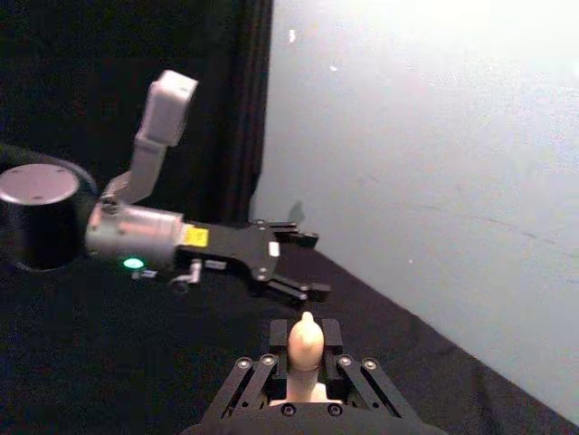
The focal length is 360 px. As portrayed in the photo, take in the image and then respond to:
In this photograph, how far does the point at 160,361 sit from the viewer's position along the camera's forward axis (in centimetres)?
37.3

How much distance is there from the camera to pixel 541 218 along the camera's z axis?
40.5cm

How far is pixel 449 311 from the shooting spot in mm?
507

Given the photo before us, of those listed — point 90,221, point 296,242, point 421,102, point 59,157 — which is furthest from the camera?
point 59,157

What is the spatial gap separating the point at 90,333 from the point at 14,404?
10.4 cm

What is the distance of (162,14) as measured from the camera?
2.702 ft

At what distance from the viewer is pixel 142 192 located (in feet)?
0.961

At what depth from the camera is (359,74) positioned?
65.0cm

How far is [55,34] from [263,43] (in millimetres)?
463

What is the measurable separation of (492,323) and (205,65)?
2.730 feet

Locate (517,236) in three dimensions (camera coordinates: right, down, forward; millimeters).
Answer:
(277, 23, 426)

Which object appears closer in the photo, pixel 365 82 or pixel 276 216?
pixel 365 82

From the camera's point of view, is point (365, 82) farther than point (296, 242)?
Yes

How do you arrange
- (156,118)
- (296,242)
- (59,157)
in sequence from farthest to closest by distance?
1. (59,157)
2. (296,242)
3. (156,118)

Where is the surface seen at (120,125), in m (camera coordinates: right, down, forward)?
(-0.403, -0.222, 0.854)

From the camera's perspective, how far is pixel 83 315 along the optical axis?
42.5 cm

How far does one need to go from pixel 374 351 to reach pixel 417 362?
53mm

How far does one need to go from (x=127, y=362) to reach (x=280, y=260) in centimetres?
36.6

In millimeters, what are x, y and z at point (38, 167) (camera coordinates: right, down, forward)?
(-220, -44, 311)

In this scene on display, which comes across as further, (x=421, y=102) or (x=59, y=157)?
(x=59, y=157)

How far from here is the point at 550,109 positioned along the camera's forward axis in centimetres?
39.5

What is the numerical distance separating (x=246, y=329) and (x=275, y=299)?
140 millimetres

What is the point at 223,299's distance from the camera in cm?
51.2
